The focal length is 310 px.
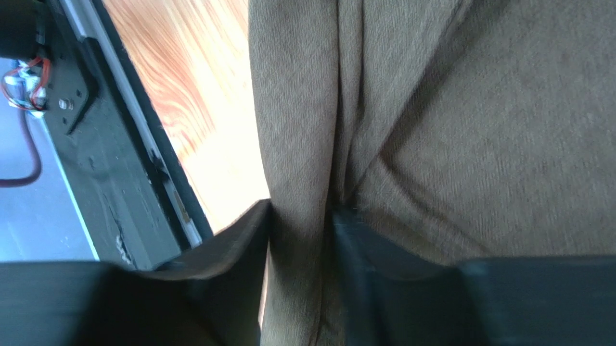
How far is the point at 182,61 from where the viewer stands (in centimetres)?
20.6

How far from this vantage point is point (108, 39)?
0.259m

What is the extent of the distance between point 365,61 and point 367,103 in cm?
1.7

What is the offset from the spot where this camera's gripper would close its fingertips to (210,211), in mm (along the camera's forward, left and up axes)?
(60, 62, -10)

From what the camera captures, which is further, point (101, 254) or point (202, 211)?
point (101, 254)

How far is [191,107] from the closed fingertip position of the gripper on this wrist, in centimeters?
11.1

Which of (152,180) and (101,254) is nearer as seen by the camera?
(152,180)

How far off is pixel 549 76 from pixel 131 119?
0.275 meters

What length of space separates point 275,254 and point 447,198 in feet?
0.249

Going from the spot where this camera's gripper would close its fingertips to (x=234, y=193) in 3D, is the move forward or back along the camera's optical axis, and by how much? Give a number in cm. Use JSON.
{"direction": "forward", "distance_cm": 4.5}

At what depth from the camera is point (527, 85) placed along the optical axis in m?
0.108

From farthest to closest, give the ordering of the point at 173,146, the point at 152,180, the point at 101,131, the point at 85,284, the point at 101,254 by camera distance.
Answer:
the point at 101,254, the point at 101,131, the point at 152,180, the point at 173,146, the point at 85,284

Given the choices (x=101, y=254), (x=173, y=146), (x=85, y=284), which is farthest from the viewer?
(x=101, y=254)

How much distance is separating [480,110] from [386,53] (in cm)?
4.2

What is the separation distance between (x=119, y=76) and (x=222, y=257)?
245 mm

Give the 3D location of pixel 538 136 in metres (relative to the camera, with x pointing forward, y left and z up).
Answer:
(0.109, -0.083, 0.013)

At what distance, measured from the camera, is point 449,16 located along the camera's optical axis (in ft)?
0.368

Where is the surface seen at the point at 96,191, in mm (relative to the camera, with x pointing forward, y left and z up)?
(281, 189, -18)

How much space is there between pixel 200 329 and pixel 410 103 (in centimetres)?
10.9

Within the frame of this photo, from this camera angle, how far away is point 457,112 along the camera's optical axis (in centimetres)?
12.0

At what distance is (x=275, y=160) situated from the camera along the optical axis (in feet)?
0.428

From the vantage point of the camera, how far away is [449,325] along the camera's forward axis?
3.9 cm

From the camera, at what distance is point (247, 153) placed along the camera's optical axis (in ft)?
0.607

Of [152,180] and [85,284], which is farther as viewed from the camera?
[152,180]

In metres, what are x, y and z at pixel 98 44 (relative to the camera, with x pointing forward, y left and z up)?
(0.269, 0.180, 0.112)

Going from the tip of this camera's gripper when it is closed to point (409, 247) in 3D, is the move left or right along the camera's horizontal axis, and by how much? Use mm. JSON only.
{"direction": "right", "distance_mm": 46}

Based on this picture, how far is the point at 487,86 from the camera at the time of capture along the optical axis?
114 mm
